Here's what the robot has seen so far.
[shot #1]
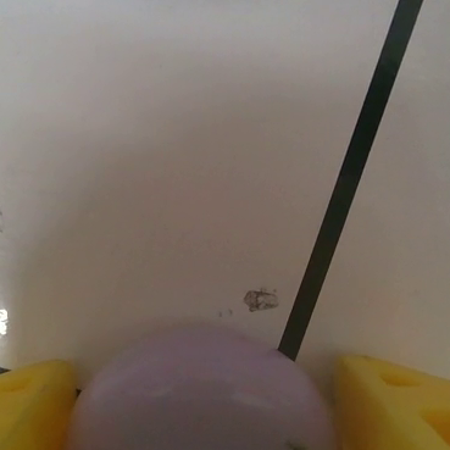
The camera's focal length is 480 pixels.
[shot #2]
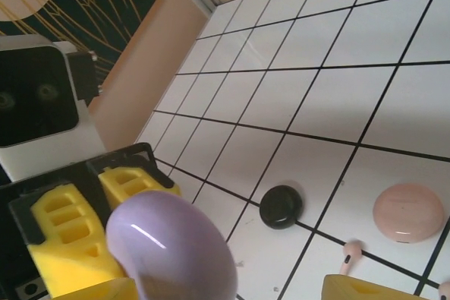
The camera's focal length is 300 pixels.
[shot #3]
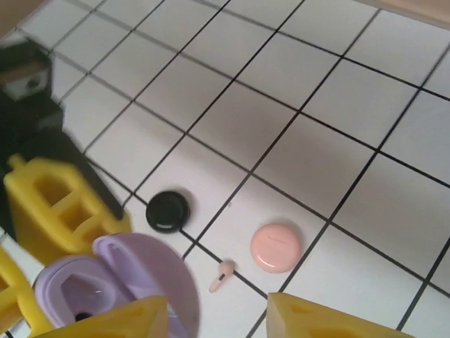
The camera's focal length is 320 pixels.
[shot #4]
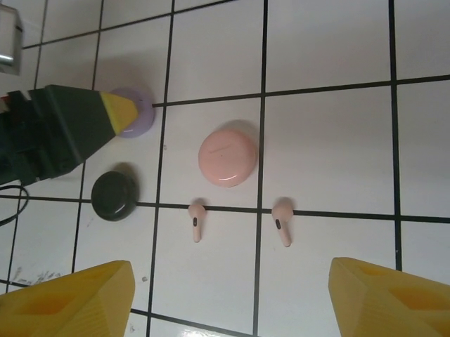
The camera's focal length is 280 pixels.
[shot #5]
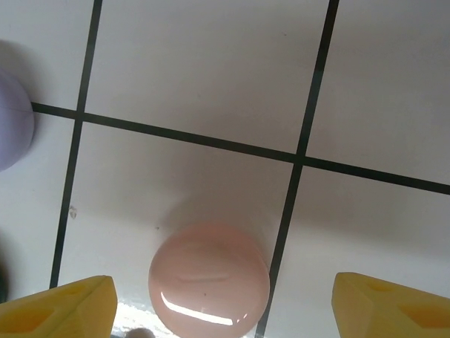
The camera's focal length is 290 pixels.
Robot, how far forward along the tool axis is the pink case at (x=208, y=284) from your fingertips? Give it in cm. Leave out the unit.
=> 1.5
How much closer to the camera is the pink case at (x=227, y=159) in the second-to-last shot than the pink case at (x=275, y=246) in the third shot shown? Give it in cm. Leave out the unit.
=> 7.9
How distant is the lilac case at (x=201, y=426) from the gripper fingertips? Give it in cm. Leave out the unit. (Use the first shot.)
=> 1.8
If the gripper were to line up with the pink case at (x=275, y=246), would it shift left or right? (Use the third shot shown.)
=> right
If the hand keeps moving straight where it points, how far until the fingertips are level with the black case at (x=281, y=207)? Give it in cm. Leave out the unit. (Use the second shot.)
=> 20.4
